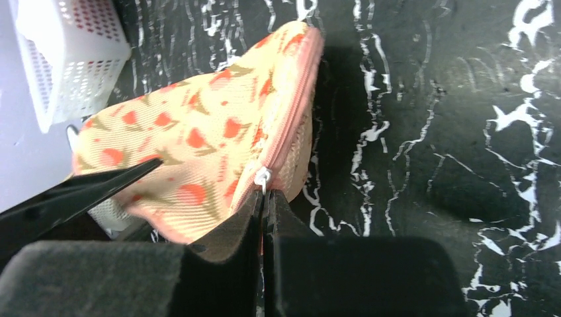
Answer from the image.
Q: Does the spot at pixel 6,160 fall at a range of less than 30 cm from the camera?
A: no
